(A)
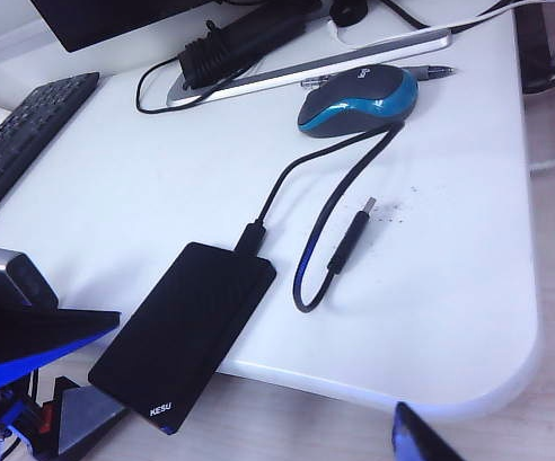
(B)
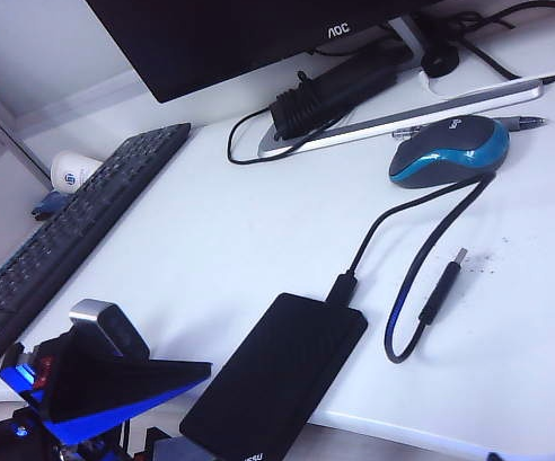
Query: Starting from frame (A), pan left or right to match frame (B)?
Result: left
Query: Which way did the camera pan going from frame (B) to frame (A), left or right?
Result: right
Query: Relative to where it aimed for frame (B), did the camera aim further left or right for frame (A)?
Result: right
